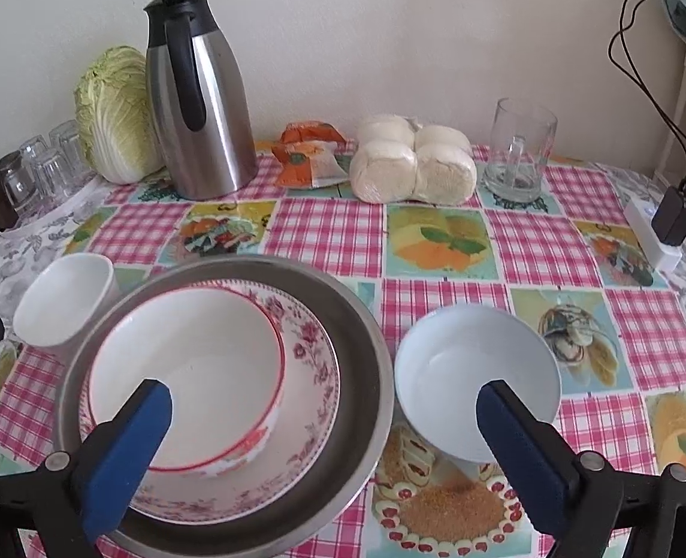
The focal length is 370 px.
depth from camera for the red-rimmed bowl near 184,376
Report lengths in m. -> around 0.234 metres
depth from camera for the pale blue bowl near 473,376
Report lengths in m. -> around 0.246 metres
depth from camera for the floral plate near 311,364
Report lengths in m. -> around 0.240 metres
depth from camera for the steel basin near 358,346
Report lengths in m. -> around 0.231 metres
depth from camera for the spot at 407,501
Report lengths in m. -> around 0.210 metres
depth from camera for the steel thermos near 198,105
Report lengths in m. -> around 0.330 metres
